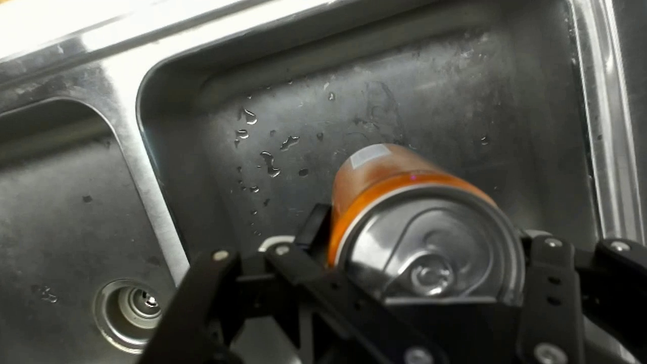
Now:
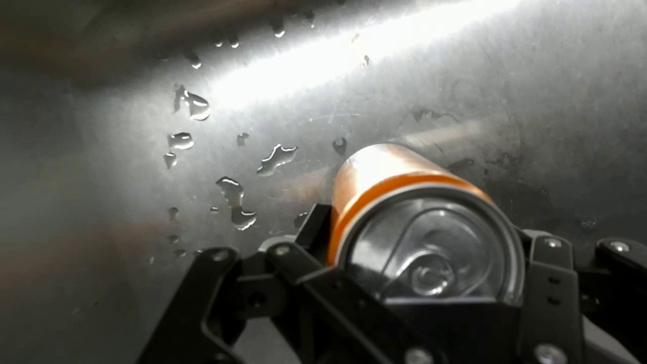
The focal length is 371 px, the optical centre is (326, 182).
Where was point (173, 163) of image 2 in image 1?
[238, 146]
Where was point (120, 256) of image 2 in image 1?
[216, 189]
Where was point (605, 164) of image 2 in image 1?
[437, 147]
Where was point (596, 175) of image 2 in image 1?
[433, 152]
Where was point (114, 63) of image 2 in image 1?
[211, 100]
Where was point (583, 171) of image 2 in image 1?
[427, 150]
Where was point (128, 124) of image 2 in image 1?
[217, 128]
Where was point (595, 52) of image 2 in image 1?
[431, 97]
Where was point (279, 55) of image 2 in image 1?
[288, 96]
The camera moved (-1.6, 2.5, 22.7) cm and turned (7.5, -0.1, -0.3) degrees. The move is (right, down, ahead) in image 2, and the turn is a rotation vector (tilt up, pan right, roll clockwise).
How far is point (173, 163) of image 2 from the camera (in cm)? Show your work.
In image 1: (238, 146)
Lens distortion: small
With the camera's turn undone = (238, 146) rotated by (-7.5, 0.1, 0.3) degrees = (239, 194)
Shift in x = 239 − 173 = 66 px
Pixels from centre = 239 − 326 = -87 px
Depth = (focal length × move right − pixels from centre × move ahead) ÷ shift = (371 × (-1.6) − (-87) × 22.7) ÷ 66 = (-593.6 − (-1974.9)) ÷ 66 = 1381.3 ÷ 66 = 20.9 cm
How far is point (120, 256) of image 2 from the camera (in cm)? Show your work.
In image 1: (216, 189)
Lens distortion: small
With the camera's turn undone = (216, 189) rotated by (-7.5, 0.1, 0.3) degrees = (215, 237)
Shift in x = 215 − 120 = 95 px
Pixels from centre = 215 − 326 = -111 px
Depth = (focal length × move right − pixels from centre × move ahead) ÷ shift = (371 × (-1.6) − (-111) × 22.7) ÷ 95 = (-593.6 − (-2519.7)) ÷ 95 = 1926.1 ÷ 95 = 20.3 cm
